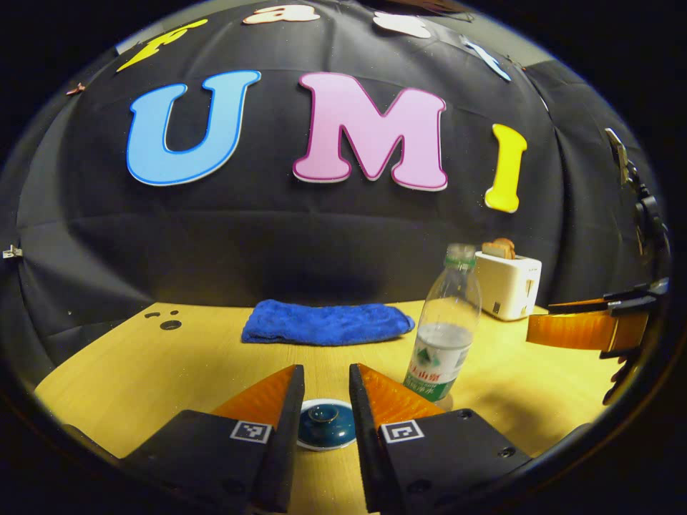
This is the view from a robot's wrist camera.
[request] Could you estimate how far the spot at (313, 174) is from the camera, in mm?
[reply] 425 millimetres.
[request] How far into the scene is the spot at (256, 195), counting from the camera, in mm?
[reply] 423 millimetres.
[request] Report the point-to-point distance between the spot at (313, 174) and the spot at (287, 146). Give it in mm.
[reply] 87 millimetres.
